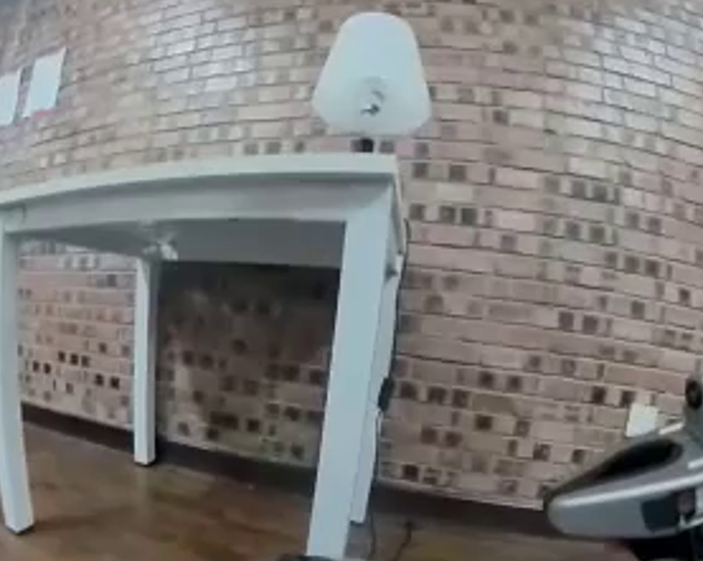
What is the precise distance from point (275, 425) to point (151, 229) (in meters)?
0.678

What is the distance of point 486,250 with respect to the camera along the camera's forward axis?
1.034 meters

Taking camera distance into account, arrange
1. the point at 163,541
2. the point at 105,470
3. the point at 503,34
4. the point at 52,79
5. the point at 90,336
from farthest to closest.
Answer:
the point at 52,79
the point at 90,336
the point at 503,34
the point at 105,470
the point at 163,541

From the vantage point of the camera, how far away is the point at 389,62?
62.5cm

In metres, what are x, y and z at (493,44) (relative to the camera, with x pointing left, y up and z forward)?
(-0.428, 0.712, 1.090)

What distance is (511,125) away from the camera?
41.71 inches

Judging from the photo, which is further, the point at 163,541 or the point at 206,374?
the point at 206,374

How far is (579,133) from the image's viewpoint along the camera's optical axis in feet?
3.397

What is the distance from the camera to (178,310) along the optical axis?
3.700 ft

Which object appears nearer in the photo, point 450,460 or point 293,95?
point 450,460

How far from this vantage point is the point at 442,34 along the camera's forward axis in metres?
1.111

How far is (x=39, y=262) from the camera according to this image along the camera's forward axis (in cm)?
124.2

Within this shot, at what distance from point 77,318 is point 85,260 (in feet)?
0.718

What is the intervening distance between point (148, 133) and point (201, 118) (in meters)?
0.209

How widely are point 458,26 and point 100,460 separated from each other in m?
1.784

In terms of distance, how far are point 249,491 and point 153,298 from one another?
670 millimetres

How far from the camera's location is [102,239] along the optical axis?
0.846 meters

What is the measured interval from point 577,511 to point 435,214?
36.88 inches

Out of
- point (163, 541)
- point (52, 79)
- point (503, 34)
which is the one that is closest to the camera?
point (163, 541)

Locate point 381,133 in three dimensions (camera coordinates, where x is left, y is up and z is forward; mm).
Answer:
(-65, 304, 797)

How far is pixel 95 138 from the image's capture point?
124.7cm

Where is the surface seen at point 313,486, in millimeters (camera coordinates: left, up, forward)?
(103, -604, 1014)

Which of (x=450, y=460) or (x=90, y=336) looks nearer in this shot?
(x=450, y=460)
